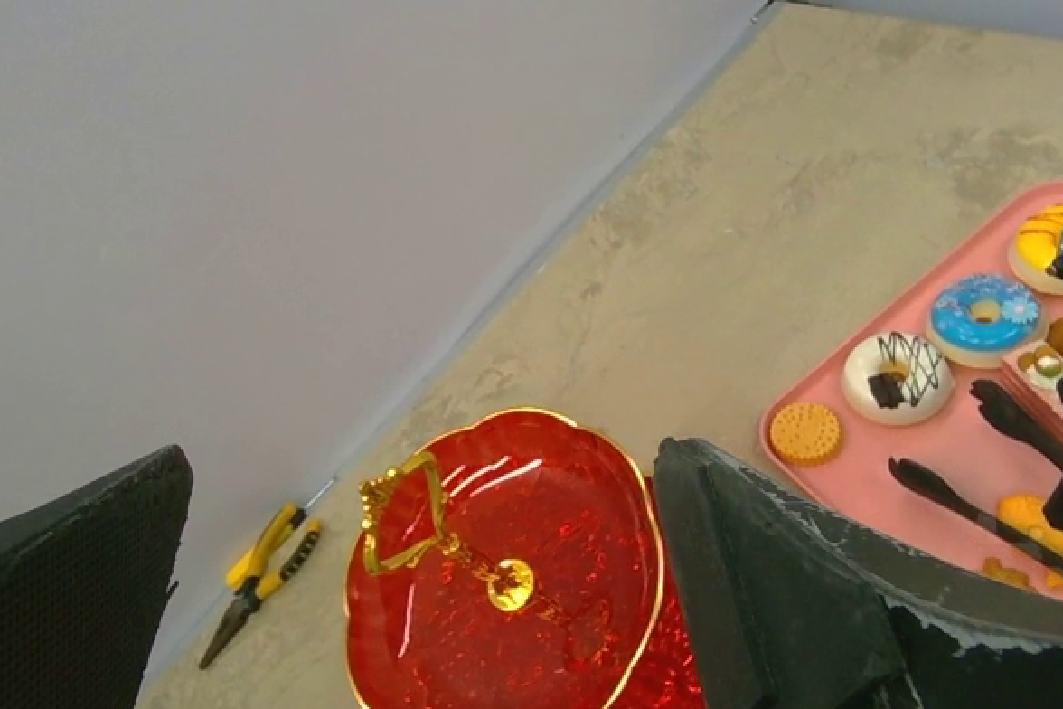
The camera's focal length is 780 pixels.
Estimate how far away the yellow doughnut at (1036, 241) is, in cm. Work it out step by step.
True size: about 6.1 cm
Edges: (1044, 209), (1048, 294)
Size in the image = sqrt((1048 - 1044)^2 + (294 - 209)^2) = 85 px
Depth = focal length * true size / size in the image = 780 * 6.1 / 85 = 56.0 cm
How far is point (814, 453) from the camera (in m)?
0.54
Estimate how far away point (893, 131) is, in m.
0.68
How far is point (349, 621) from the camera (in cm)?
36.7
